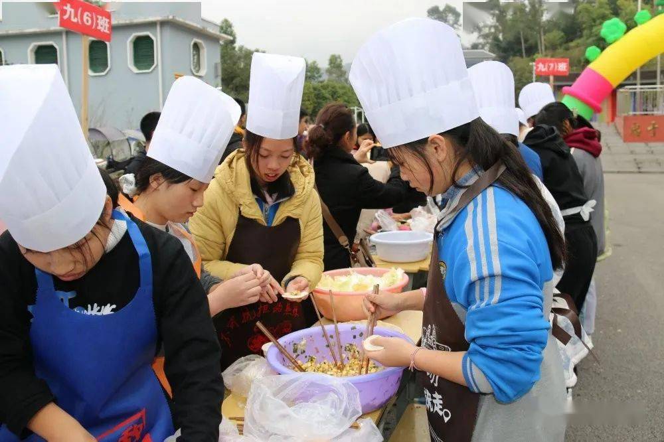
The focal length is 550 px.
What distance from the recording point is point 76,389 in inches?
50.0

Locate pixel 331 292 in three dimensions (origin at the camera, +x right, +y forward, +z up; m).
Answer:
(0.00, 2.40, -0.31)

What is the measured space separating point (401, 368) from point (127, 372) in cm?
88

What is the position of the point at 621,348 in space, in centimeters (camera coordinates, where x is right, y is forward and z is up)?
(248, 474, -109)

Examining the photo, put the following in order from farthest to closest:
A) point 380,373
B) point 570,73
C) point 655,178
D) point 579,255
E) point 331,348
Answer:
point 570,73
point 655,178
point 579,255
point 331,348
point 380,373

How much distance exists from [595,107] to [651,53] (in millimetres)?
4129

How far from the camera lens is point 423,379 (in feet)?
5.53

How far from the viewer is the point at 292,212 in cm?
258

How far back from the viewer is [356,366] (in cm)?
198

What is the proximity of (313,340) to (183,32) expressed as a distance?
72.0 feet

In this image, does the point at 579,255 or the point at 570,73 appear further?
the point at 570,73

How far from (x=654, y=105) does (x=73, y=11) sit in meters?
23.7

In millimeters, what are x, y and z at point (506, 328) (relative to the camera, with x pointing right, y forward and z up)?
(395, 1257, -245)

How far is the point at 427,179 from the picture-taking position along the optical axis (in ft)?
4.76

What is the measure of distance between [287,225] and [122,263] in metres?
1.35

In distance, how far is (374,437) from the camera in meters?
1.59

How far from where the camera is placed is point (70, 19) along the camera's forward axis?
558 cm

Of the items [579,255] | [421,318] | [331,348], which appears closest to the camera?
[331,348]

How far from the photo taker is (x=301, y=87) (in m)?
2.79

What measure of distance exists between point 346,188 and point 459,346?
2.24 m

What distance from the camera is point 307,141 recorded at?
3725 mm

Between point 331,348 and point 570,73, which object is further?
point 570,73

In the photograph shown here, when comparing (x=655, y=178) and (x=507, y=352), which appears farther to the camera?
(x=655, y=178)
